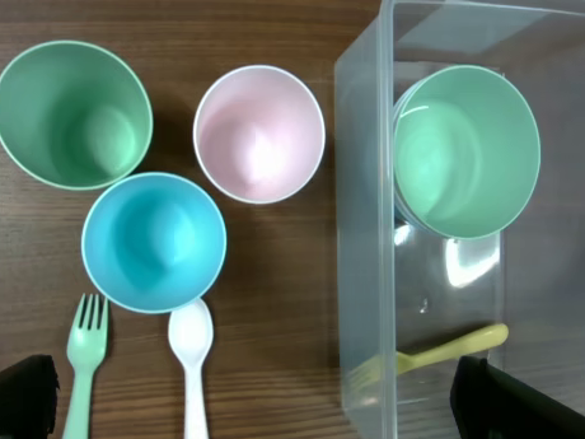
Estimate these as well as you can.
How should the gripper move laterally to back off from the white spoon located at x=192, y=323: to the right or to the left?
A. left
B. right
B. right

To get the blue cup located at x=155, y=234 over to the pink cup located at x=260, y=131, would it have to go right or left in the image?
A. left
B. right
B. right

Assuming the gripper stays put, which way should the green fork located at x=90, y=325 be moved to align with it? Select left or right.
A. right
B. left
A. right

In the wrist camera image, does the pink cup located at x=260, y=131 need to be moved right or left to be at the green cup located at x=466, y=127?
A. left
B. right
B. right

